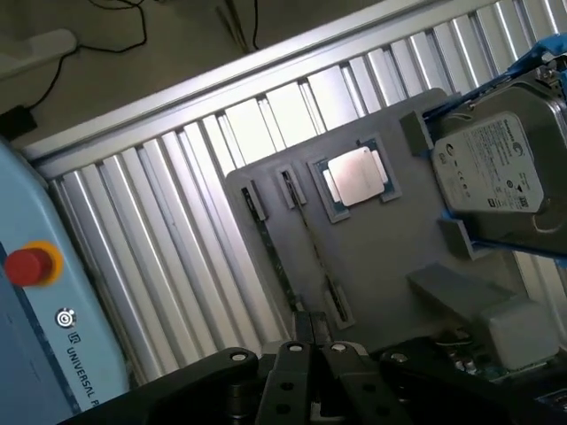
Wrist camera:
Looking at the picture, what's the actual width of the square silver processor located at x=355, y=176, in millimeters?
49mm

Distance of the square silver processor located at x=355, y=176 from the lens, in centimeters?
29.3cm

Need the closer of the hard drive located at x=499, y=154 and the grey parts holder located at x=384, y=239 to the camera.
the hard drive

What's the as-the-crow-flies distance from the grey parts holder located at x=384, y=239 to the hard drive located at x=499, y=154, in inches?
4.8in

